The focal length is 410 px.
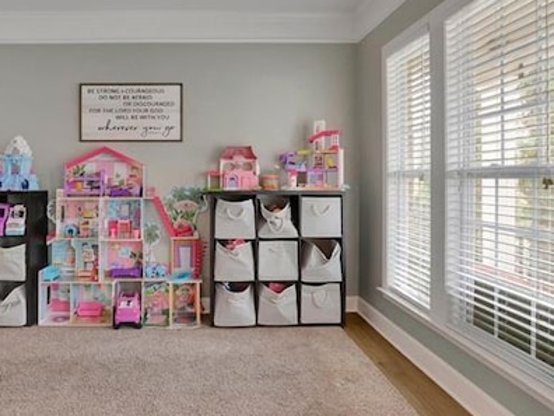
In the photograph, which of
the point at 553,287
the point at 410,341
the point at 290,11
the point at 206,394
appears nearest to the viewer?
the point at 553,287

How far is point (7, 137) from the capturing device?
3.11m

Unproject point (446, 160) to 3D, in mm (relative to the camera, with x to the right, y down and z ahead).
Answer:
(881, -258, 2339)

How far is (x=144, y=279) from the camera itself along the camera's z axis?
121 inches

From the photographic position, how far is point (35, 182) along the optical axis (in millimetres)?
3015

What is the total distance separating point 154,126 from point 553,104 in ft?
8.49

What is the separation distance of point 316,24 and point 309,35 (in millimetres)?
104

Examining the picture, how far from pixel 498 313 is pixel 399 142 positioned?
133cm

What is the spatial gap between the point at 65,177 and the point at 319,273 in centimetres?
216

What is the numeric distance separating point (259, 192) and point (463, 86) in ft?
4.87

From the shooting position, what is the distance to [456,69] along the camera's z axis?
226cm

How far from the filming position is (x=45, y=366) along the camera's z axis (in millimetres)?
2307

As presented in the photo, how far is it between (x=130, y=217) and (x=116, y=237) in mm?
209

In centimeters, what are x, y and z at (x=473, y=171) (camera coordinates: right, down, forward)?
(93, -18, 216)

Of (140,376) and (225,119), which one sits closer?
(140,376)

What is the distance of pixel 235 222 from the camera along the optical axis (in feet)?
10.0

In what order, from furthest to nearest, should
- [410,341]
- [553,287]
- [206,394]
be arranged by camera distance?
1. [410,341]
2. [206,394]
3. [553,287]

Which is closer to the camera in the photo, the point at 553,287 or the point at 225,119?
the point at 553,287

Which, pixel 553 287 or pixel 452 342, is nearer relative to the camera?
pixel 553 287

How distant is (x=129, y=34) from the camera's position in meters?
3.17

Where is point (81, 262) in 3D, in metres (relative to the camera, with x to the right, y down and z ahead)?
(-1.60, 0.45, 3.19)

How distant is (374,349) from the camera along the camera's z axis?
9.37 ft

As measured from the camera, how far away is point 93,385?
2128mm
